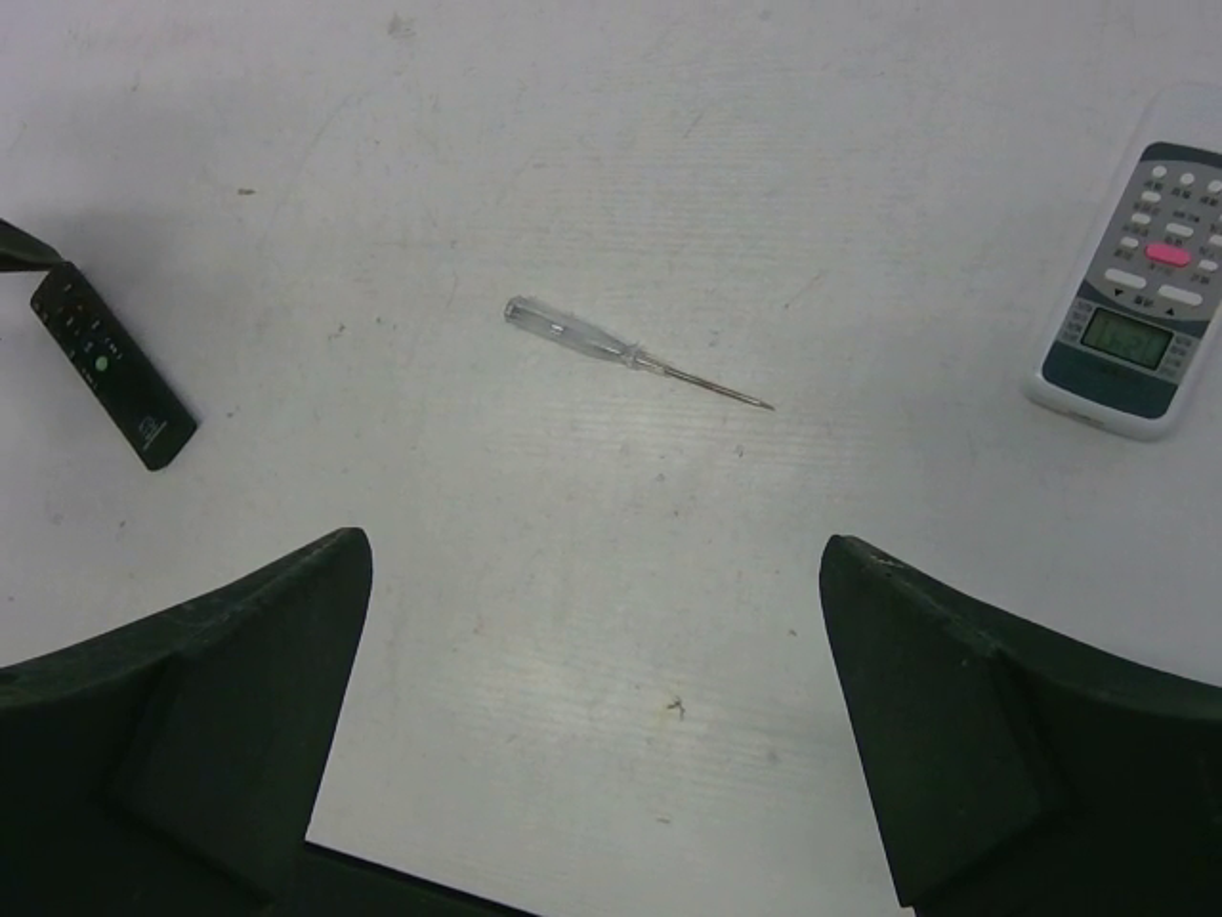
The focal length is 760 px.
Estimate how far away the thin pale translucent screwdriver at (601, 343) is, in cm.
37.1
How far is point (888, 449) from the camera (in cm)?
31.7
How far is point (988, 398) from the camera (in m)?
0.307
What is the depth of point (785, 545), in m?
0.326
